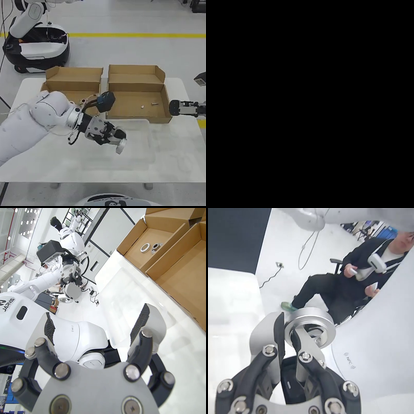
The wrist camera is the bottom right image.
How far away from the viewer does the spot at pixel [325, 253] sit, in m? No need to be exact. 3.30 meters
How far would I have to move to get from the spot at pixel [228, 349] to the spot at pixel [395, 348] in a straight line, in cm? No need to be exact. 38 centimeters
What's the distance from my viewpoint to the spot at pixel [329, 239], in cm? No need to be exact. 416 centimeters
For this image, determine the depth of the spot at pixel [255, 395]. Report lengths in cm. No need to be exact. 5 centimeters
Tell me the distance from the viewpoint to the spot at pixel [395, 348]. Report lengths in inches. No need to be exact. 9 inches
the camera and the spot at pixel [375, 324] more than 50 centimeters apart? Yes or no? no
